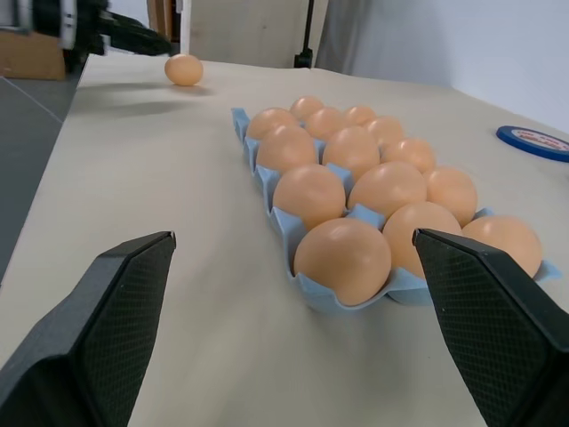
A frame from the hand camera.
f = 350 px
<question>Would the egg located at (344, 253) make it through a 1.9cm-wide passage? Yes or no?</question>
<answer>no</answer>
